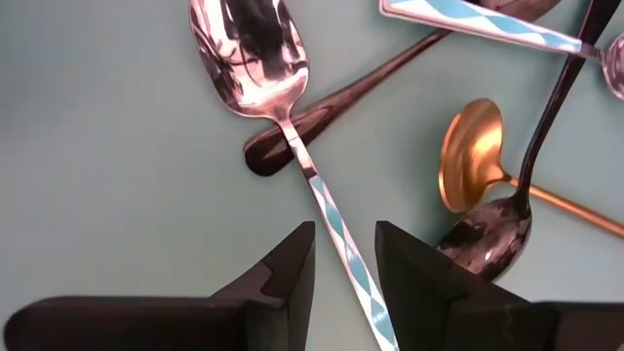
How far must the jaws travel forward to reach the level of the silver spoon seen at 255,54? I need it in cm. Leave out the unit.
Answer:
4.0
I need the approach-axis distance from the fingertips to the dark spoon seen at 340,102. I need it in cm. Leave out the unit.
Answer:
5.4
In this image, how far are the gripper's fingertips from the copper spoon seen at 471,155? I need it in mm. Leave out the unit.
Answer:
79
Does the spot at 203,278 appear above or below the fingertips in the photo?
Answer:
below
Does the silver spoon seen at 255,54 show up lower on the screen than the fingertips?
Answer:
no
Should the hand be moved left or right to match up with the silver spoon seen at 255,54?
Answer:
left
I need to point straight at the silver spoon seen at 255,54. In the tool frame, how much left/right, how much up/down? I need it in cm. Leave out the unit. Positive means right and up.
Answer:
(-3.4, 5.9)
